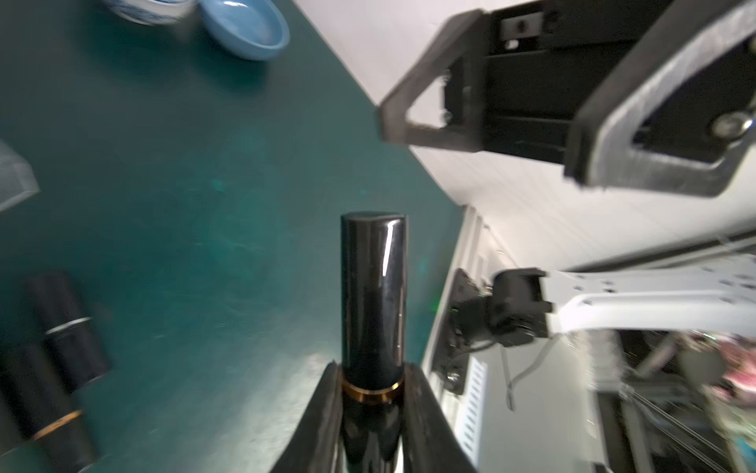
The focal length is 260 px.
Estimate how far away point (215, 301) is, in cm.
24.4
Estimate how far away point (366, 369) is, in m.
0.076
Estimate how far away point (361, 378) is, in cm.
7.7
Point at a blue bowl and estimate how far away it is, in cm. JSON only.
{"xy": [248, 25], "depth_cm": 38.5}
